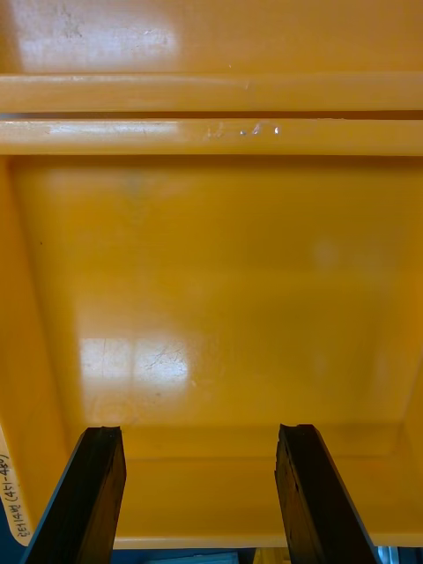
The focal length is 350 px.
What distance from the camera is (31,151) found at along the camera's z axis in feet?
0.51

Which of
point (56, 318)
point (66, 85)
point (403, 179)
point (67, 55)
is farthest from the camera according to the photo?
point (56, 318)

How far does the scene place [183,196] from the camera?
0.23 meters

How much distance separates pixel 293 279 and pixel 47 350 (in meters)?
0.20

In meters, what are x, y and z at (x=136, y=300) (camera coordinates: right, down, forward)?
(-0.049, 0.020, 0.255)

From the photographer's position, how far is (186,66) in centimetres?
19.8

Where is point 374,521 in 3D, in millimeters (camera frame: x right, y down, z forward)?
(135, 195, 270)

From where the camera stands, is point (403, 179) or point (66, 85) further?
point (403, 179)

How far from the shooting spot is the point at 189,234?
0.24 metres

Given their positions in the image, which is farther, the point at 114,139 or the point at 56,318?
the point at 56,318

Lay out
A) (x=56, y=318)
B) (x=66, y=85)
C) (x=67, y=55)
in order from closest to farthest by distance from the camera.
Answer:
(x=66, y=85) < (x=67, y=55) < (x=56, y=318)

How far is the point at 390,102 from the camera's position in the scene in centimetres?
14.6

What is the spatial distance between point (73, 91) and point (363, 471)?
359 mm

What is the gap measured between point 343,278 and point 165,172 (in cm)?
14.6

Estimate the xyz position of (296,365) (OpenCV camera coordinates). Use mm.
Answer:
(75, 74, 277)

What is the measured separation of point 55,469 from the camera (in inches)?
11.11

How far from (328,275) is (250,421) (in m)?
0.14

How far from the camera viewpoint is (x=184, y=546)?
0.864 feet

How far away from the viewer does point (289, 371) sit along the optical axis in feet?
0.92

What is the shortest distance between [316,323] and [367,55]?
177 millimetres

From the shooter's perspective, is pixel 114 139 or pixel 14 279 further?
pixel 14 279

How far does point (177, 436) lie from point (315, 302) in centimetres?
16.9

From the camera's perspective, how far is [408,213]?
0.761ft
